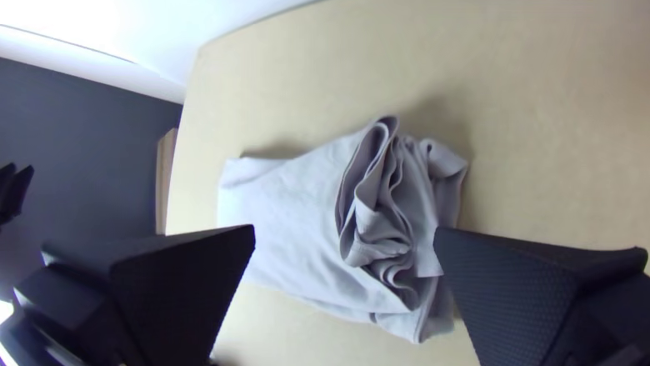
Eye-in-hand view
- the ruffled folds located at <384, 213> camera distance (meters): 0.215
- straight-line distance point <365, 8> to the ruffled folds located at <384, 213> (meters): 0.242
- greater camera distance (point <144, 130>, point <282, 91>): point <144, 130>
